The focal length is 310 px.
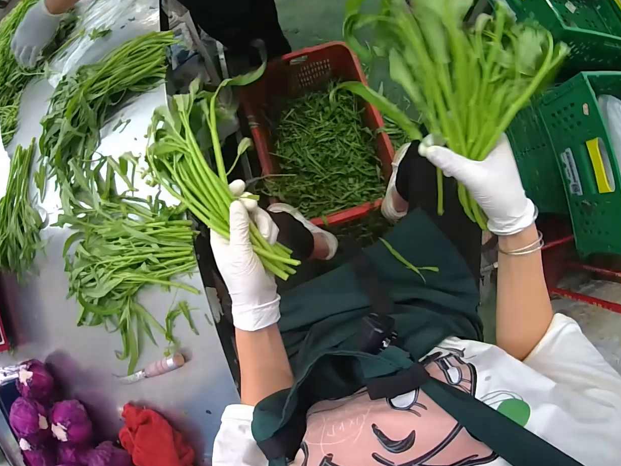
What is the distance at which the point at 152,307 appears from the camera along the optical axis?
458 mm

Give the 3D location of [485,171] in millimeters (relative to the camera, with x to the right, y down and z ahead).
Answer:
(157, -55, 242)

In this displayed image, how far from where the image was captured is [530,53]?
0.621ft

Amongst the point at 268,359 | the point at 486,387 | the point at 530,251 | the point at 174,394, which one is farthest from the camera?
the point at 174,394

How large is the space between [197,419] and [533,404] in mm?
499

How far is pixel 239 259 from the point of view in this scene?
29.1 cm

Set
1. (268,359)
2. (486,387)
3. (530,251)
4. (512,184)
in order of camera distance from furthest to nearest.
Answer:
(268,359) → (530,251) → (512,184) → (486,387)

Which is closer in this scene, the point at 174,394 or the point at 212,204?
the point at 212,204

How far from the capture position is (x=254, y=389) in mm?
330

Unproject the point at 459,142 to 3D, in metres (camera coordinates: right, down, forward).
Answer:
(0.138, -0.084, 0.255)

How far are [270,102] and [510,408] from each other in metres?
1.160

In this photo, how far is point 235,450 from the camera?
275mm

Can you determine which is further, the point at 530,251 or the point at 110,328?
the point at 110,328

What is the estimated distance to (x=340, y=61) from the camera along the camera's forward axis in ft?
3.534

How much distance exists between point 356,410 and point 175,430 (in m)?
0.408

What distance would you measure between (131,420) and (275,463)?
0.386 meters

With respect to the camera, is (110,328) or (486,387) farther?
(110,328)

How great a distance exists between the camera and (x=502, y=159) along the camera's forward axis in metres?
0.237

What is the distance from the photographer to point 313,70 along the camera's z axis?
1076 mm

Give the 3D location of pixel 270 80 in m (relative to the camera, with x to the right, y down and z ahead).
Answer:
(-0.147, -0.572, 1.052)

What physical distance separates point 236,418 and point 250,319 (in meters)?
0.140

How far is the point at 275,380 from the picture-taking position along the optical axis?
336 millimetres

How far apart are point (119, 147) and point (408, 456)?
0.580 m
